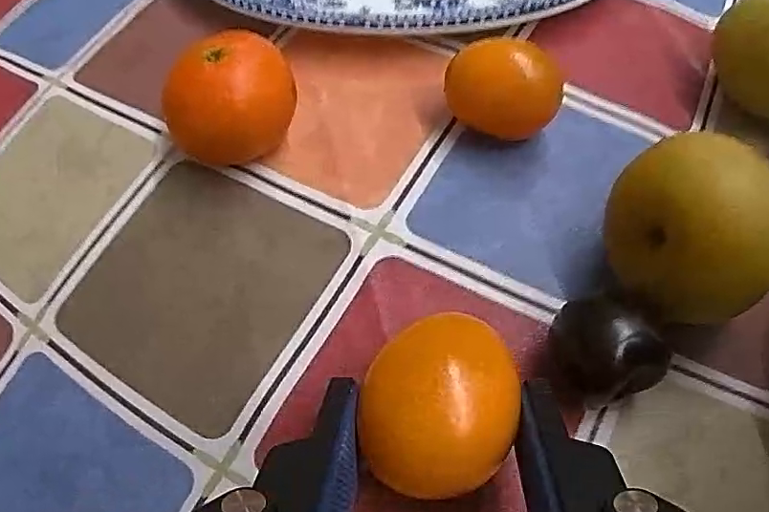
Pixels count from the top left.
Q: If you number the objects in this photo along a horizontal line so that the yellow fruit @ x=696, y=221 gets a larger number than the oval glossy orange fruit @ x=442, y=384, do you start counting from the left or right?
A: left
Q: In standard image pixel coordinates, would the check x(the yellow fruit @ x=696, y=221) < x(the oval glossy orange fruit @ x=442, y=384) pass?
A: no
